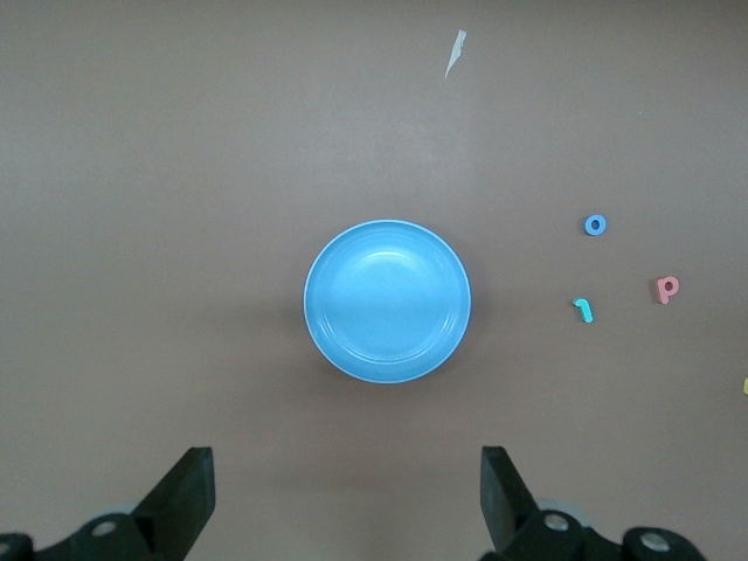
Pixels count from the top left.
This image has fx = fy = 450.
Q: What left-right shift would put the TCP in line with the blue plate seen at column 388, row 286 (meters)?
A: right by 0.023
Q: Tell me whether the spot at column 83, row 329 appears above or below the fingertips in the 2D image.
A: above
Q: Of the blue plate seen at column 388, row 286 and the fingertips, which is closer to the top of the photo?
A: the blue plate seen at column 388, row 286
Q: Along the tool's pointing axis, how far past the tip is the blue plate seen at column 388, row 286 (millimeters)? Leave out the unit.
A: 392
